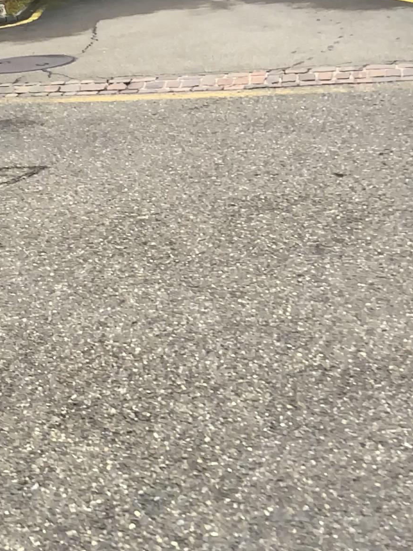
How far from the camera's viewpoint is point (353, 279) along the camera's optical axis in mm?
2898

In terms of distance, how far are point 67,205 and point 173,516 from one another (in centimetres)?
212

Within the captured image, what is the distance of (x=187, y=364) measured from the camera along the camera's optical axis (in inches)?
99.1

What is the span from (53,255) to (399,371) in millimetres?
1607

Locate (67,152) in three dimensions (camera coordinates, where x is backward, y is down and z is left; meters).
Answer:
(-4.47, -0.74, 0.84)

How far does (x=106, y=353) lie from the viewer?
261 cm

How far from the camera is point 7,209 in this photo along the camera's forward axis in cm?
378

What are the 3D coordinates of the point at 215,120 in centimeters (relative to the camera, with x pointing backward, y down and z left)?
(-477, -100, -6)

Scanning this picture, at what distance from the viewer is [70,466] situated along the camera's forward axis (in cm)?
215

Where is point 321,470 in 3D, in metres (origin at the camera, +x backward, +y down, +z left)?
(-2.05, 0.52, -0.31)

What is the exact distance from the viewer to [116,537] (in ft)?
6.32

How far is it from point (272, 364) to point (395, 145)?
2.11m

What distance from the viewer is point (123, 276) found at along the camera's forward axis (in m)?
3.07

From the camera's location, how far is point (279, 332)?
2636 mm

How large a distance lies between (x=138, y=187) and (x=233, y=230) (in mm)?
755

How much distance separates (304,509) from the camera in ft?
6.37
